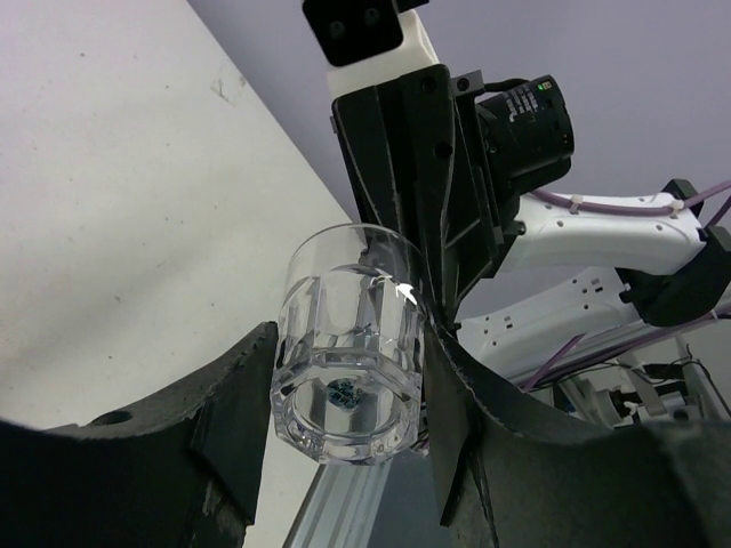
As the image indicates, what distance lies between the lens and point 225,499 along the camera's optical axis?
96 mm

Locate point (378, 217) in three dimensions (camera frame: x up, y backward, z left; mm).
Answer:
(26, -195, -3)

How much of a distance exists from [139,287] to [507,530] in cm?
42.6

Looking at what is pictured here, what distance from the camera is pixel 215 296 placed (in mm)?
485

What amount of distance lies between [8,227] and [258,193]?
31.9cm

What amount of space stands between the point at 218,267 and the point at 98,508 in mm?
478

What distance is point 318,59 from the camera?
0.753 meters

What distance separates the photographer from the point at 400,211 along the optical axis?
0.643ft

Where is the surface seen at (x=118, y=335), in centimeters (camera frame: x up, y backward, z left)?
(-5.0, -38.1, 22.0)

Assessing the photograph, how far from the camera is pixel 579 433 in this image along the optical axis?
0.212 ft

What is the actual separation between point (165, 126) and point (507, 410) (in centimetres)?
58.2

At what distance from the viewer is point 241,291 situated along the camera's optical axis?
1.704 ft

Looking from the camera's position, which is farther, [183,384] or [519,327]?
[519,327]

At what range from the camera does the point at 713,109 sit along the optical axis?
0.627 m

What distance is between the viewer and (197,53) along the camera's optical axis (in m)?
0.670

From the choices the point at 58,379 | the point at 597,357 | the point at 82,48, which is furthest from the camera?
the point at 597,357

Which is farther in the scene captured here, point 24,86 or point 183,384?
point 24,86

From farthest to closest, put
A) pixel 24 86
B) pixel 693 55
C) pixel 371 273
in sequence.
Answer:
pixel 693 55
pixel 24 86
pixel 371 273

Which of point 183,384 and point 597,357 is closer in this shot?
point 183,384

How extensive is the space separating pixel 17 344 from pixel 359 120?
0.301 metres

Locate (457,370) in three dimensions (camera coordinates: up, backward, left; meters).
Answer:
(-0.021, -0.101, -0.019)

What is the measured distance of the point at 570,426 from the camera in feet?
0.223

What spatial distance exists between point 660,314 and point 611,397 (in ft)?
3.944
